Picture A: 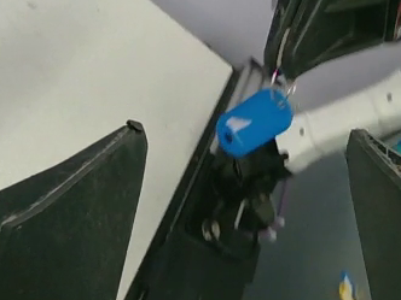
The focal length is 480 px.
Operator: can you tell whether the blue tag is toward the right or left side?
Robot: right
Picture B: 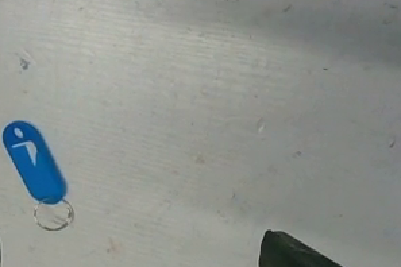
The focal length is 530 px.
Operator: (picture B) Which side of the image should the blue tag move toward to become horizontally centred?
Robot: right
